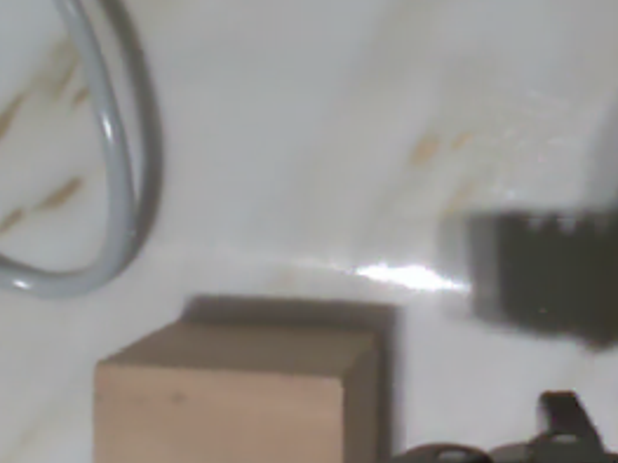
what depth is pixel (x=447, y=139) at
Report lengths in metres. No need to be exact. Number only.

0.29

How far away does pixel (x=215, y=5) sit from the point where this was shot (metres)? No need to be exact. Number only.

0.31

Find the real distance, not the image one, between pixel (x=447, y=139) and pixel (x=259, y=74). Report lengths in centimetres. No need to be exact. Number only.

6

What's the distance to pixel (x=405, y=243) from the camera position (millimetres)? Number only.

300

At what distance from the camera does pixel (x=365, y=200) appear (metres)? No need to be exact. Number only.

0.30

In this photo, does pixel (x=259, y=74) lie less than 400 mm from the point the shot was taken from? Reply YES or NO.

YES

